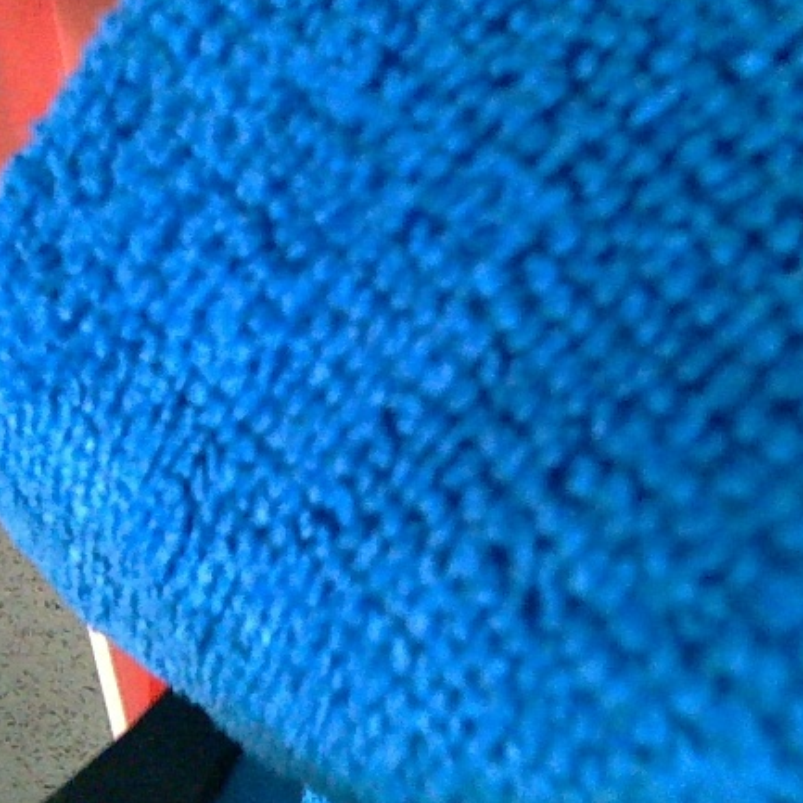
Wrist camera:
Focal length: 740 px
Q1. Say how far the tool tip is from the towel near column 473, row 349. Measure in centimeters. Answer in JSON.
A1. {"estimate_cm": 5.3}

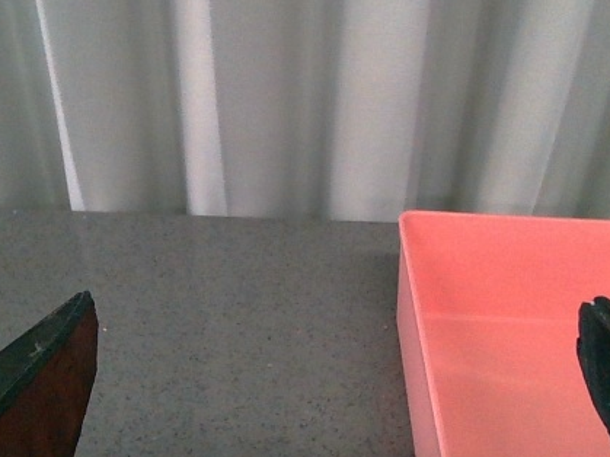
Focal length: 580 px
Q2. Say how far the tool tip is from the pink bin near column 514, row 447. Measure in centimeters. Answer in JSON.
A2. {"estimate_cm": 38.4}

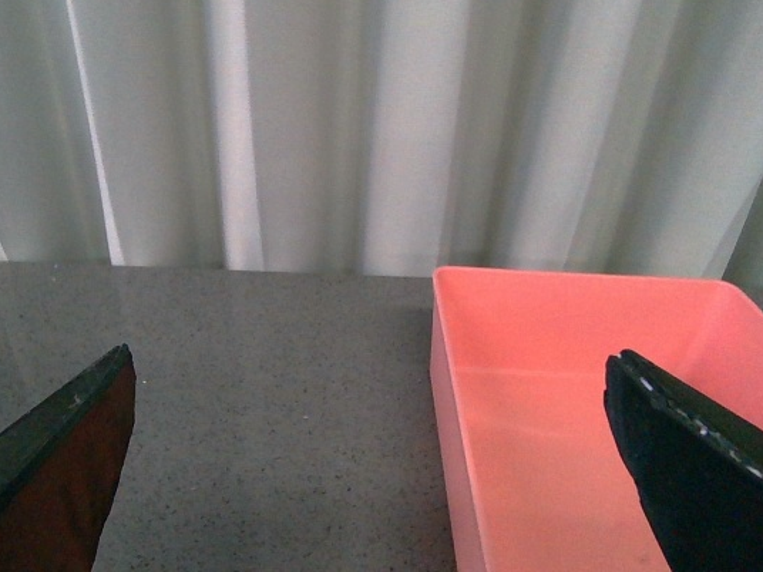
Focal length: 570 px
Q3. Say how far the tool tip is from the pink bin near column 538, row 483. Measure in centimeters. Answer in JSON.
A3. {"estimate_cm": 38.8}

